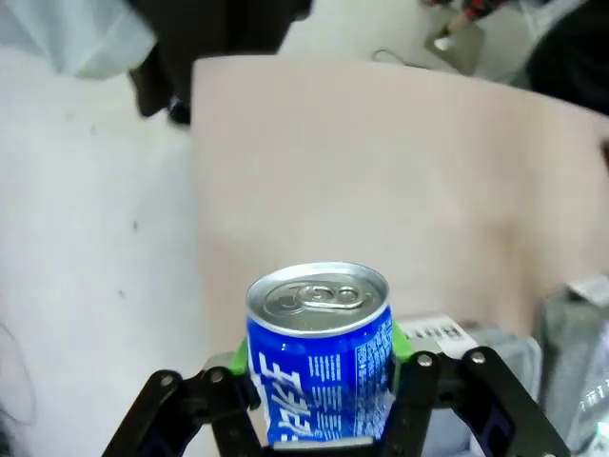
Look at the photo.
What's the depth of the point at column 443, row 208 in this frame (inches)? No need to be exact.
Around 15in
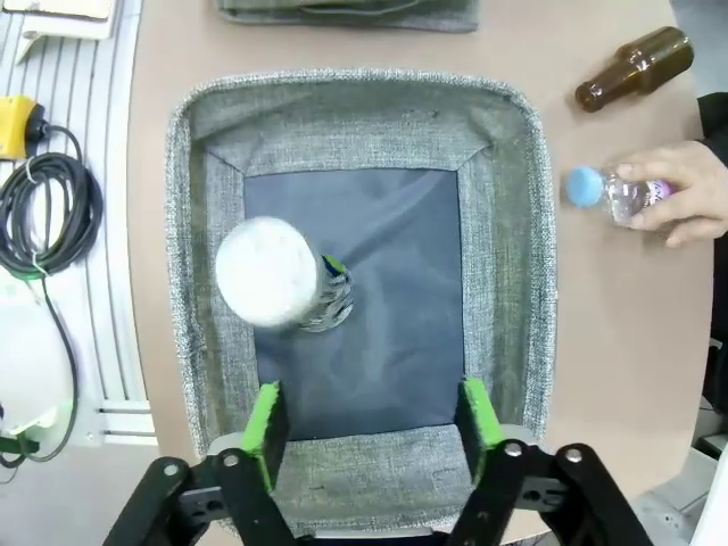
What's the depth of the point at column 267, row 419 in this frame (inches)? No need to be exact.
Around 5in
